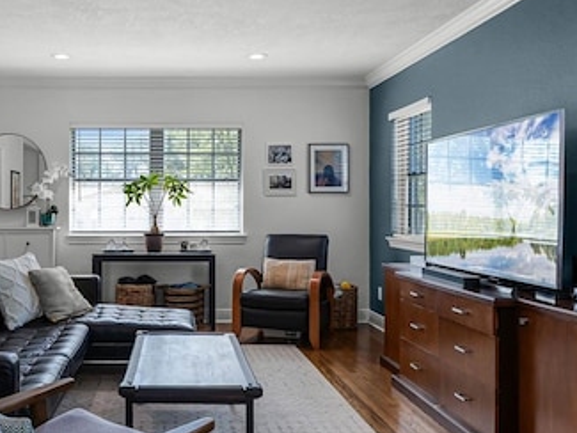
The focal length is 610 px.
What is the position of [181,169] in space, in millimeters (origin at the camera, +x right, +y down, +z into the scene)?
(-1172, -515, 6613)

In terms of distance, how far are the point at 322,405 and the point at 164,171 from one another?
3524mm

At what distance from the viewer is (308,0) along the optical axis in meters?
4.05

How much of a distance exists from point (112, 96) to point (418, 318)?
4.07 meters

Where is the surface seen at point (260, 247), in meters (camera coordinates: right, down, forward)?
(-0.33, 0.34, 6.74)

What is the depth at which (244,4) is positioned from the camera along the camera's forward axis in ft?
13.3

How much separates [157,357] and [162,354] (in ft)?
0.27

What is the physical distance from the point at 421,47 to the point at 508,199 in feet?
7.94

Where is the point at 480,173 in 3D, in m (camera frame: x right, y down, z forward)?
(1.02, -0.24, 3.58)

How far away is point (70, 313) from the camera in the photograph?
4.21 metres

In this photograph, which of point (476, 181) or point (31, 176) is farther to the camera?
point (31, 176)

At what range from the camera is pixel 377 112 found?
663cm

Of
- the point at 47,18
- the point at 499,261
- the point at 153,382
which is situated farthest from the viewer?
the point at 47,18

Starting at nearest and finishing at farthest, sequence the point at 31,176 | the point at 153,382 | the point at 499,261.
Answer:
the point at 153,382 < the point at 499,261 < the point at 31,176

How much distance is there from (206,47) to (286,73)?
4.55 ft

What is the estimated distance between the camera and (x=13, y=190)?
20.3ft

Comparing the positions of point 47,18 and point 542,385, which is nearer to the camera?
point 542,385

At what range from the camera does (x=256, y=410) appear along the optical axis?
3690mm

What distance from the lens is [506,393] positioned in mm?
3184

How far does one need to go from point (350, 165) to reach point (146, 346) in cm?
384

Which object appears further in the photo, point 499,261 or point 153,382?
point 499,261

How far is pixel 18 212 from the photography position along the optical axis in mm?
6211

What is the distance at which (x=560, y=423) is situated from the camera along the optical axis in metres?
2.86
